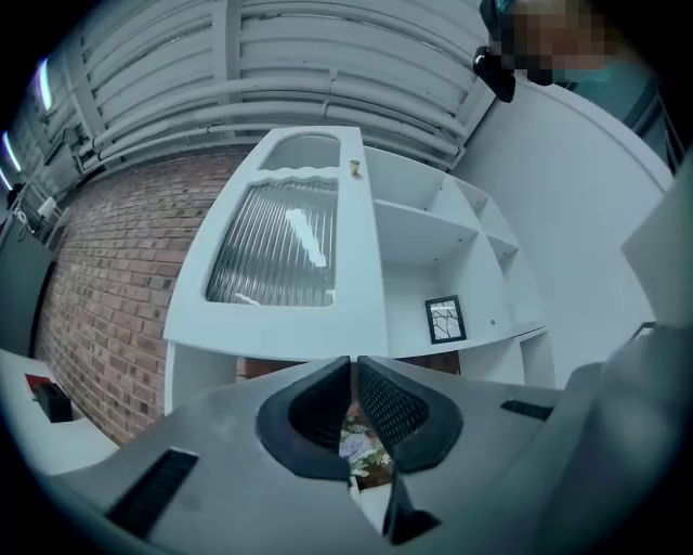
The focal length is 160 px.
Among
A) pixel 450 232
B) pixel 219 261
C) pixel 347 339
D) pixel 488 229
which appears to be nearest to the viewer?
pixel 347 339

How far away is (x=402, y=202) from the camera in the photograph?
685mm

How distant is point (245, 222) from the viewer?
235 mm

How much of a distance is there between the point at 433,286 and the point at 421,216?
31.0 centimetres

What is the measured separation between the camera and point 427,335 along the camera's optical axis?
49.2 cm

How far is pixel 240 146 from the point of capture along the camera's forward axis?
0.85 meters

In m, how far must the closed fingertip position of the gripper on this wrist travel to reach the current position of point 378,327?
0.07

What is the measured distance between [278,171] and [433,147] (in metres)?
1.22

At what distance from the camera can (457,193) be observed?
518 mm

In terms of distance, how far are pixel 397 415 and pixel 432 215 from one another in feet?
1.44

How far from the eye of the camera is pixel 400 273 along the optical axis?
0.57m

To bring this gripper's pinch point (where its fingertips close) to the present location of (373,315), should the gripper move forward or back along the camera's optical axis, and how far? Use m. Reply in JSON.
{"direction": "forward", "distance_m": 0.069}

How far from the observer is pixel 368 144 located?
997 mm

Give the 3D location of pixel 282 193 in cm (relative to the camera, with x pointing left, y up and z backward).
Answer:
(12.3, 15.3, -26.9)

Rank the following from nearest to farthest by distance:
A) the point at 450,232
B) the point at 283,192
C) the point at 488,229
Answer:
the point at 283,192, the point at 450,232, the point at 488,229

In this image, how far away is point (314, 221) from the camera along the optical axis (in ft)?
0.81

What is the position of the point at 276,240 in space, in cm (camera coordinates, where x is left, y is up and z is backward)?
(10.9, 5.5, -23.1)

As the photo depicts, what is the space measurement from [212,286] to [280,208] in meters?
0.16

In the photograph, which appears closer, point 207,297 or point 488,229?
point 207,297

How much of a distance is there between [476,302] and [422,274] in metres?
0.22

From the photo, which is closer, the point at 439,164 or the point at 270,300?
the point at 270,300

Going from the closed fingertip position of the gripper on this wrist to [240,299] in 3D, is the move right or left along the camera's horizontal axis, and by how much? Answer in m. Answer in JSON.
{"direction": "left", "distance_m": 0.147}

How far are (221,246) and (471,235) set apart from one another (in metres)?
0.63

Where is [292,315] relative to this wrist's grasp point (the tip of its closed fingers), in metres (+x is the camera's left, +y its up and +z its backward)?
(0.064, 0.013, -0.047)

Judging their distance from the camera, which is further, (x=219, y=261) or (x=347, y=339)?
(x=219, y=261)

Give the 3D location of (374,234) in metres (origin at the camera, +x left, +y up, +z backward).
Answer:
(-0.036, 0.061, -0.231)

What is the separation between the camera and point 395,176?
57.6cm
